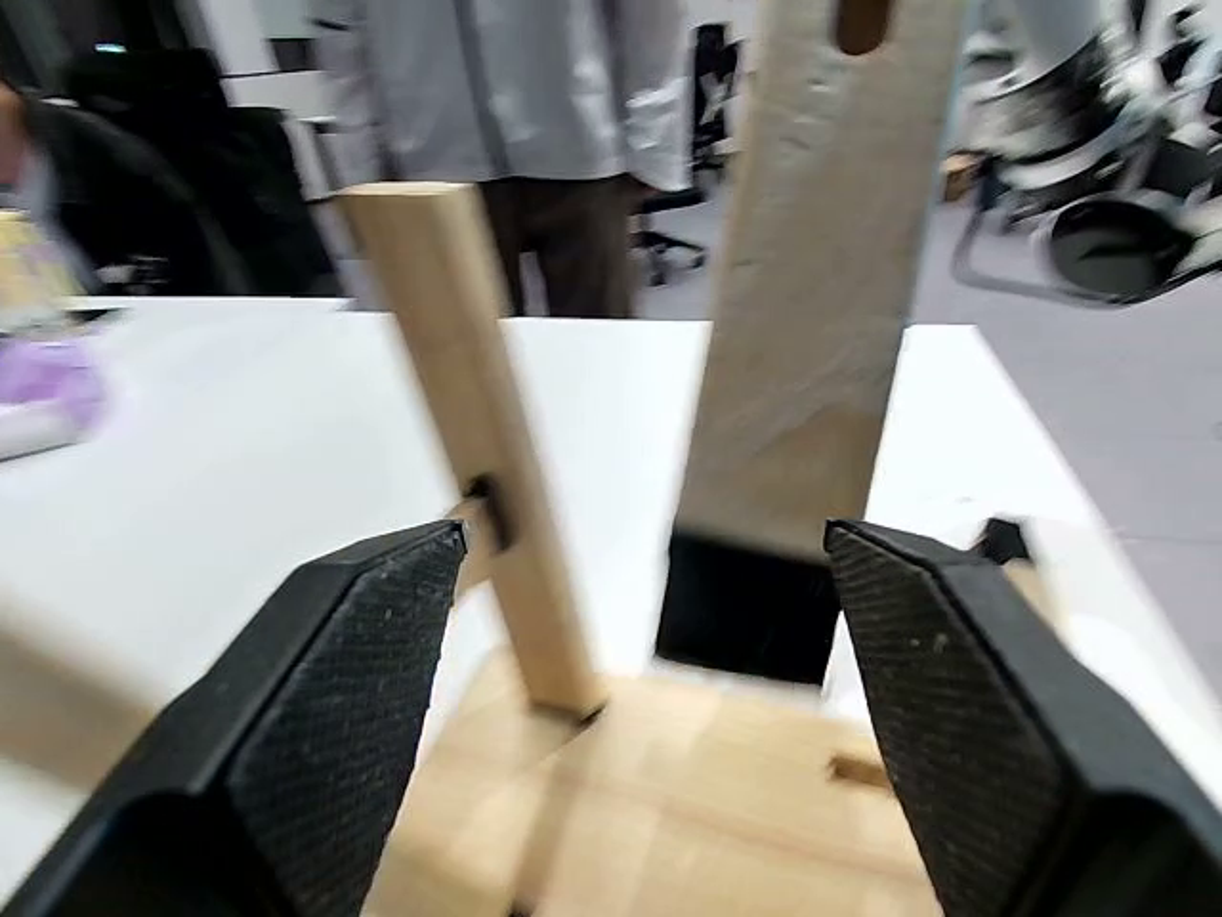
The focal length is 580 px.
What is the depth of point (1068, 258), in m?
0.307
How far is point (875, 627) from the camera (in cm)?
8.2
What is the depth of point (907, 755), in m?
0.072
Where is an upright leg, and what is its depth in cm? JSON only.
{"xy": [476, 459], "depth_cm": 19.1}
